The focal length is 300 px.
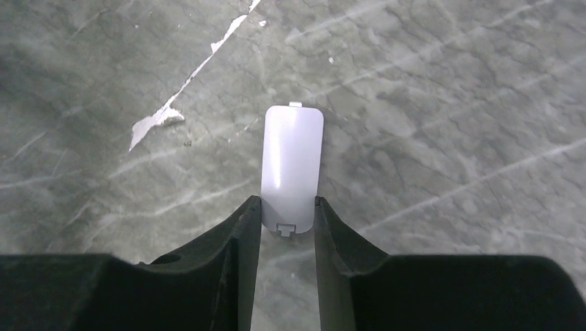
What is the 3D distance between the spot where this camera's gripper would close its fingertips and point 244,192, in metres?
0.03

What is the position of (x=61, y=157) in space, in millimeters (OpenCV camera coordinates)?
(-123, -3, 154)

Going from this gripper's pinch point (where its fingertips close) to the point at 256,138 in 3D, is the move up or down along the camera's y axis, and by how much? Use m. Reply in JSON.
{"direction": "up", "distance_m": 0.032}

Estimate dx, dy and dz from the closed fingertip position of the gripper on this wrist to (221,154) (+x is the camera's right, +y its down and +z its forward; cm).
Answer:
(-3.4, -2.3, 0.5)

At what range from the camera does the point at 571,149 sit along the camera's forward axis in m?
0.16

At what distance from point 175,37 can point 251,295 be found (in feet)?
0.39

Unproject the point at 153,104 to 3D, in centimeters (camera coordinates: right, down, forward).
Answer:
(-7.2, -3.0, 14.8)

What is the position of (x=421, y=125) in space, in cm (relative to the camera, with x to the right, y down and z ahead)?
(6.3, -2.0, 15.3)

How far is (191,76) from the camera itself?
0.476 ft

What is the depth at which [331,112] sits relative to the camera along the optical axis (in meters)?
0.15

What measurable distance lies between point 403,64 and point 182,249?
0.416ft

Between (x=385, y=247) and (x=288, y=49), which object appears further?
(x=385, y=247)

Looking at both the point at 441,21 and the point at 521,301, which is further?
the point at 441,21

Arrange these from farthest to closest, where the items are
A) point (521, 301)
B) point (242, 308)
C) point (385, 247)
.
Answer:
point (385, 247) → point (242, 308) → point (521, 301)

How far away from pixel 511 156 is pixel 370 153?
7.5cm

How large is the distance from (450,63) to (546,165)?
3.07 inches

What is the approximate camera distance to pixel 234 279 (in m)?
0.08

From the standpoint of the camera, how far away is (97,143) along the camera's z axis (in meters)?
0.15

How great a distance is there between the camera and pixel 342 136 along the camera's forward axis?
0.503ft

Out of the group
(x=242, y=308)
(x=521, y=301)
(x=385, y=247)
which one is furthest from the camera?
(x=385, y=247)

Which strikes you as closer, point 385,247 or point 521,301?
point 521,301

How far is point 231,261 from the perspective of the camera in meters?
0.08

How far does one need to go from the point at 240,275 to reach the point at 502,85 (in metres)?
0.15

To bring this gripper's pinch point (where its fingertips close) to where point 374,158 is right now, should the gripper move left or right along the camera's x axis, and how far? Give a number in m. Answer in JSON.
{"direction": "right", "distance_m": 0.046}

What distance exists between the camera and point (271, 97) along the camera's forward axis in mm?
148

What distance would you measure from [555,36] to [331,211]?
5.49 inches

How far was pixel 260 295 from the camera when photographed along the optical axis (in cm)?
17.5
